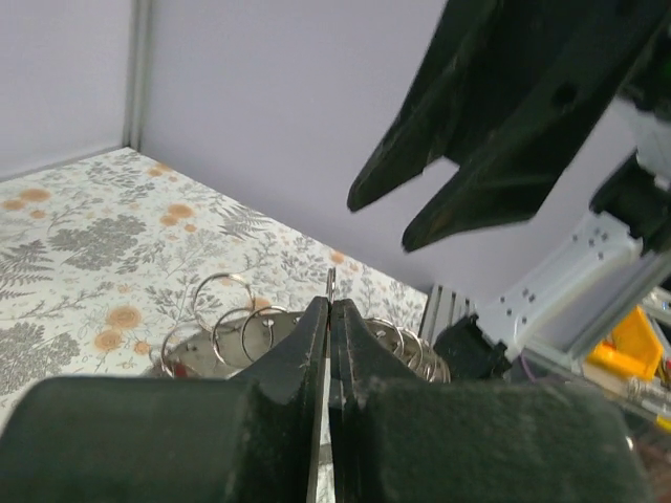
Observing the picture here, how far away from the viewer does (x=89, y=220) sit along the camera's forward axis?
2.088 ft

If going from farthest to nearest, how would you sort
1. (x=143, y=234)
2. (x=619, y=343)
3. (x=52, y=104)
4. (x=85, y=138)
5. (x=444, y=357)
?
(x=619, y=343), (x=85, y=138), (x=52, y=104), (x=143, y=234), (x=444, y=357)

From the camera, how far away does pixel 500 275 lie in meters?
0.792

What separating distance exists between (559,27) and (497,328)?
37.6cm

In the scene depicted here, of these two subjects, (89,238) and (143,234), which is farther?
(143,234)

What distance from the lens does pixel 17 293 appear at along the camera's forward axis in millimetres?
487

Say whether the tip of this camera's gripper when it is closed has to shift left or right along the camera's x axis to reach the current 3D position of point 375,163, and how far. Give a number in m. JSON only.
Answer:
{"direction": "right", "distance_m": 0.020}

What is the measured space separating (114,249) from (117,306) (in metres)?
0.119

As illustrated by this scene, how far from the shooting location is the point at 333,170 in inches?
31.40

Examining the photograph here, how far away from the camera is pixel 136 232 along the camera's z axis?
2.144 feet

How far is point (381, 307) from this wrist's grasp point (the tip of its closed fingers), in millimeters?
571

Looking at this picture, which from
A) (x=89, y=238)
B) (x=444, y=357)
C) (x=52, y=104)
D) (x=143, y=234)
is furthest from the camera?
(x=52, y=104)

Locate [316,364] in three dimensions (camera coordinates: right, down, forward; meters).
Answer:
(-0.005, 0.023, 0.086)

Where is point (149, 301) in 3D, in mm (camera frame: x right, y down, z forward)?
(-255, 60, 548)

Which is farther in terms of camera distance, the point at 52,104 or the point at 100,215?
the point at 52,104

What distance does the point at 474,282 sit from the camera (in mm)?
815

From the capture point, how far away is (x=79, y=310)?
49.8cm

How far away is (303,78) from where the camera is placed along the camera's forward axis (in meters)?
0.739

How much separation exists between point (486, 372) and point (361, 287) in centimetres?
31.3

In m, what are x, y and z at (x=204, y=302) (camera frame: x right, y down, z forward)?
(-0.190, 0.065, 0.581)

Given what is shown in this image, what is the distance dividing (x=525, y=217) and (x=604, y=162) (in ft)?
1.919

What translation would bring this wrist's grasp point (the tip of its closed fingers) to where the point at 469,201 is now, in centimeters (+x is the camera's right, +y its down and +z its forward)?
(5.7, -4.1, 1.6)

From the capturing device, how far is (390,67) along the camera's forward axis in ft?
2.249

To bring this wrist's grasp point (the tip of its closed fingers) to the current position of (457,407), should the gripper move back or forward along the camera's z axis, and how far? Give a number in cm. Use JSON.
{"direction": "back", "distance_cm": 11.7}

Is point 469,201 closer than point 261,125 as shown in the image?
Yes

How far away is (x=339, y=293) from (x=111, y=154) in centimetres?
54.9

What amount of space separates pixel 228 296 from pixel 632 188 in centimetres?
53.3
